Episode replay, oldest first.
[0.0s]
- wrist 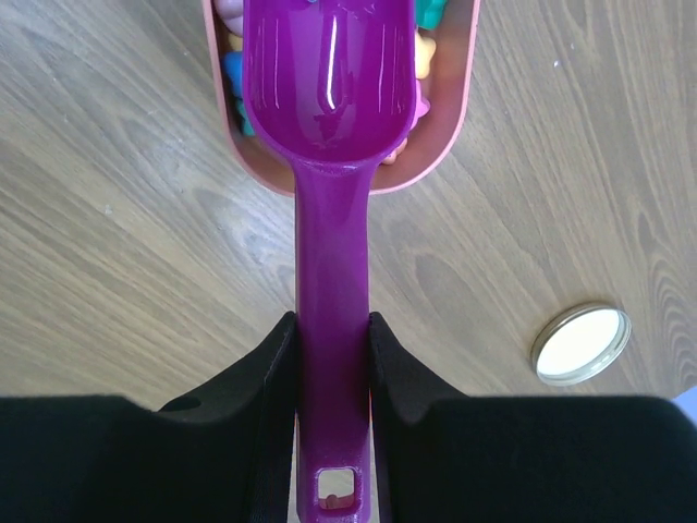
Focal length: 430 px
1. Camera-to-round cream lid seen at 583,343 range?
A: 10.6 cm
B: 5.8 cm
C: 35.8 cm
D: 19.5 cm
C: 35.8 cm
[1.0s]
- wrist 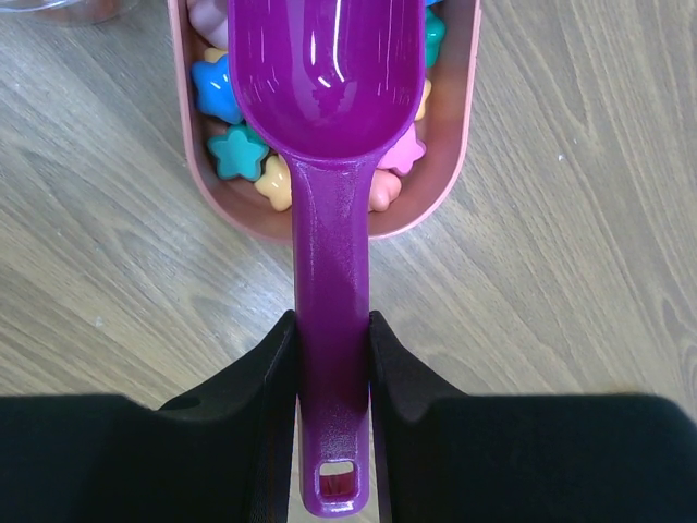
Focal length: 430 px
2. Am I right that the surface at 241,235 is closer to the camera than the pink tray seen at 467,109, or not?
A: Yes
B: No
B: No
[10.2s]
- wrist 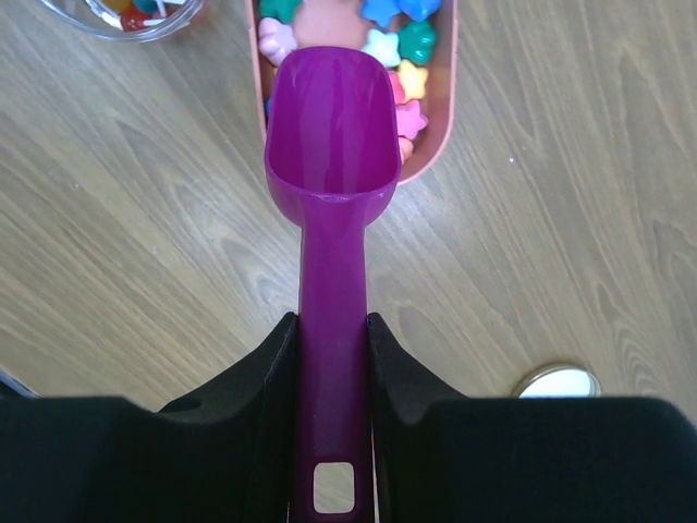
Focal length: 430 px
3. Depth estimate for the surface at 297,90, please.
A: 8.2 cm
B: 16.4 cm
B: 16.4 cm
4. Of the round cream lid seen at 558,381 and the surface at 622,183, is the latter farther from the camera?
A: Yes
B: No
B: No
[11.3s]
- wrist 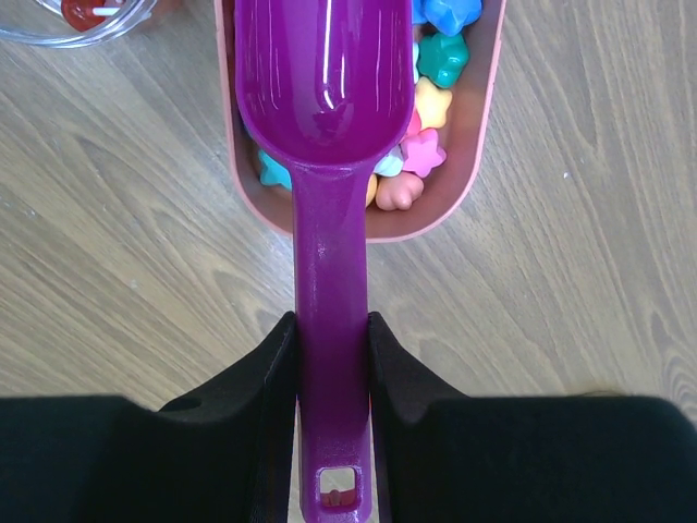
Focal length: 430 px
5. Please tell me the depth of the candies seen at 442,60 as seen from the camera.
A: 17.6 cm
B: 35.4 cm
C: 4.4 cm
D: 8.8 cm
A: 17.6 cm
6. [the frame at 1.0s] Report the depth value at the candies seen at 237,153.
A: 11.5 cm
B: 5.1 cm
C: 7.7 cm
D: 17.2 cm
D: 17.2 cm
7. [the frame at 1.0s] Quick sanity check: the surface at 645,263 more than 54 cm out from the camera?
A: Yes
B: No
B: No
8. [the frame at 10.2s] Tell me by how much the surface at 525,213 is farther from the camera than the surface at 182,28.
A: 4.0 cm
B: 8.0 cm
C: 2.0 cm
B: 8.0 cm
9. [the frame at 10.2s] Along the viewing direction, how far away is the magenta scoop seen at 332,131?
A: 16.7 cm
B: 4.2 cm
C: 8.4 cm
A: 16.7 cm
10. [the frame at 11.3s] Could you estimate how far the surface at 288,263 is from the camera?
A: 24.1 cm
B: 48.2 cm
A: 24.1 cm
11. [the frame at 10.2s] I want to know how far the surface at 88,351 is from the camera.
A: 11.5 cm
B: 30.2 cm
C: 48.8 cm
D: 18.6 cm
B: 30.2 cm
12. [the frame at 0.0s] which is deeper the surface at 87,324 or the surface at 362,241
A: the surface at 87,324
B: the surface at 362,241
A: the surface at 87,324
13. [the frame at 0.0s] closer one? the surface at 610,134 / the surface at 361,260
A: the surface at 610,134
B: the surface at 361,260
B: the surface at 361,260
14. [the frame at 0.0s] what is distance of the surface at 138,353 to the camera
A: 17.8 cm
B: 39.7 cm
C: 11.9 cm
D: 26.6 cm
D: 26.6 cm
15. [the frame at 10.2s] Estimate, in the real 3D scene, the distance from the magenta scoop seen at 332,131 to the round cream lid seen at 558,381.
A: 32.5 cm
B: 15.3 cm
A: 32.5 cm
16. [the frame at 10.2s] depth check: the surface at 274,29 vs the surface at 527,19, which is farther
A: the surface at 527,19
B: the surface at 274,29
A: the surface at 527,19
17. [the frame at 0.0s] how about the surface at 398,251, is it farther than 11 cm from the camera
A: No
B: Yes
B: Yes
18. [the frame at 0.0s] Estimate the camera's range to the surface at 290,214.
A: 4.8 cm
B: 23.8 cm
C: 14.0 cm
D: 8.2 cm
B: 23.8 cm
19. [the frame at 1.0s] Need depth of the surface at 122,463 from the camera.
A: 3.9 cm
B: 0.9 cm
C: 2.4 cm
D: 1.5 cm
A: 3.9 cm
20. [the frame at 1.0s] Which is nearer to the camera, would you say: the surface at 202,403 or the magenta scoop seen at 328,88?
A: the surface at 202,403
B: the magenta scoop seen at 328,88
A: the surface at 202,403
